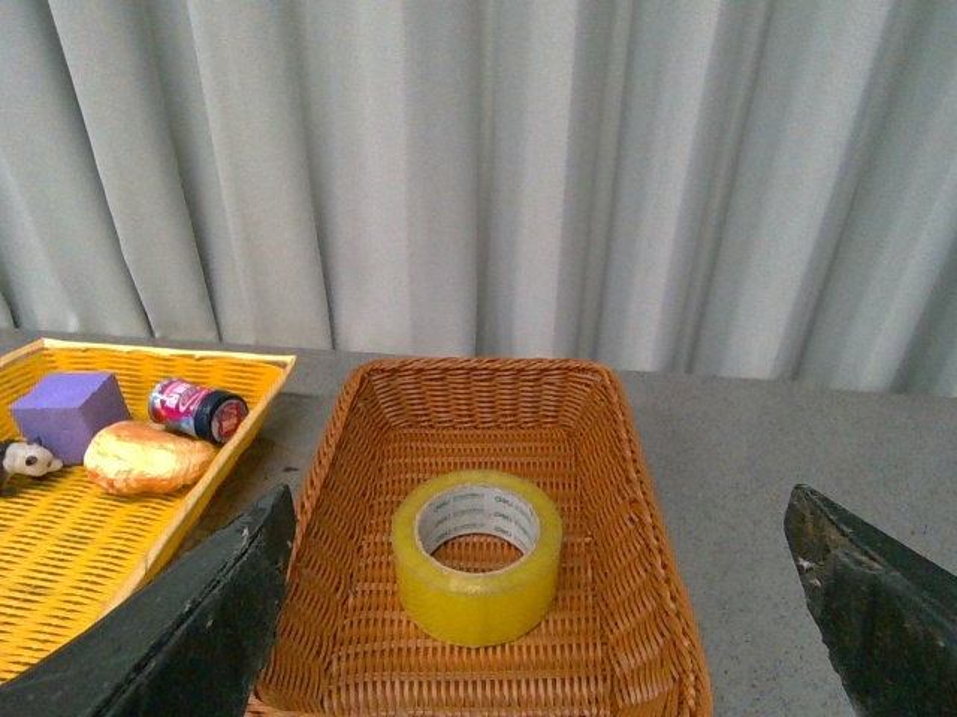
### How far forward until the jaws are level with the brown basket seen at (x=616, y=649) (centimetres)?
Roughly 15 cm ahead of the tips.

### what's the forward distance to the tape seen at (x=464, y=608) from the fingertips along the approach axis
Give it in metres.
0.15 m more.

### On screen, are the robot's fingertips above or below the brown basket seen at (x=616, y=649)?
In the photo, the robot's fingertips are above the brown basket seen at (x=616, y=649).

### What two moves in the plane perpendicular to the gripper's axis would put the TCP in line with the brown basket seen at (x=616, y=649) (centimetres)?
Go 7 cm right and 26 cm down.

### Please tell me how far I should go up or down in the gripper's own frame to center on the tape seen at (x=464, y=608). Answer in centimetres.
It's 23 cm down.

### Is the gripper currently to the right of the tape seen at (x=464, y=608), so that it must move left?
Yes

